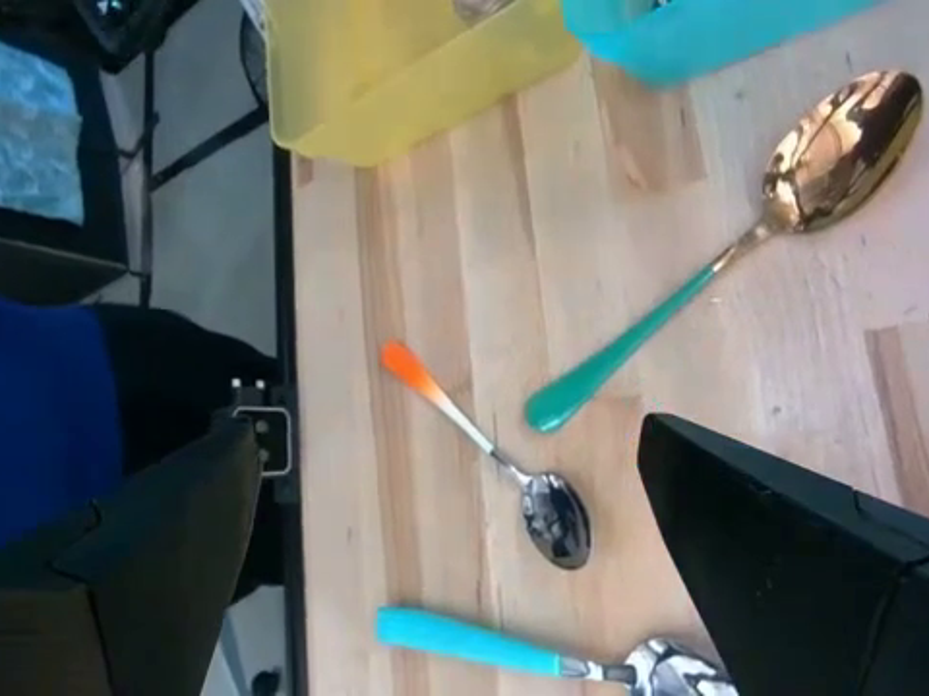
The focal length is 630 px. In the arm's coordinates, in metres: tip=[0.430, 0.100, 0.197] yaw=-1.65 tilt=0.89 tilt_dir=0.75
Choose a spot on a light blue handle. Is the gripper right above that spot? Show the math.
Light blue handle: pixel (415, 629)
Spot straight below the gripper: (759, 463)
Error right in the picture ≈ -0.169 m
Error up in the picture ≈ -0.087 m
Picture right, in the arm's axes = (cos(yaw), sin(yaw)) = (cos(-1.65), sin(-1.65)) = (-0.079, -0.997)
Picture up, in the arm's axes = (-sin(yaw), cos(yaw)) = (0.997, -0.079)
Move = error right × picture right + error up × picture up = -0.169 × (-0.079, -0.997) + (-0.087) × (0.997, -0.079) = (-0.073, 0.175) m
Target = tip + move = (0.430, 0.100) + (-0.073, 0.175) = (0.357, 0.275) m
Length of the move = √((-0.073)² + 0.175²) = 0.190 m
Lined up (within 0.02 m)? 0.190 ≥ 0.02, so no
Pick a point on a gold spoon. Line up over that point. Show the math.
Gold spoon: pixel (837, 155)
Spot straight below the gripper: (759, 463)
Error right in the picture ≈ 0.042 m
Error up in the picture ≈ 0.110 m
Picture right, in the arm's axes = (cos(yaw), sin(yaw)) = (cos(-1.65), sin(-1.65)) = (-0.079, -0.997)
Picture up, in the arm's axes = (-sin(yaw), cos(yaw)) = (0.997, -0.079)
Move = error right × picture right + error up × picture up = 0.042 × (-0.079, -0.997) + 0.110 × (0.997, -0.079) = (0.106, -0.051) m
Target = tip + move = (0.430, 0.100) + (0.106, -0.051) = (0.536, 0.049) m
Length of the move = √(0.106² + (-0.051)²) = 0.118 m
Lined up already (within 0.02 m)? 0.118 ≥ 0.02, so no
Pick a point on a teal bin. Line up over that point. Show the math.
Teal bin: pixel (668, 41)
Spot straight below the gripper: (759, 463)
Error right in the picture ≈ -0.006 m
Error up in the picture ≈ 0.170 m
Picture right, in the arm's axes = (cos(yaw), sin(yaw)) = (cos(-1.65), sin(-1.65)) = (-0.079, -0.997)
Picture up, in the arm's axes = (-sin(yaw), cos(yaw)) = (0.997, -0.079)
Move = error right × picture right + error up × picture up = -0.006 × (-0.079, -0.997) + 0.170 × (0.997, -0.079) = (0.170, -0.007) m
Target = tip + move = (0.430, 0.100) + (0.170, -0.007) = (0.600, 0.093) m
Length of the move = √(0.170² + (-0.007)²) = 0.170 m
Lined up already (within 0.02 m)? 0.170 ≥ 0.02, so no
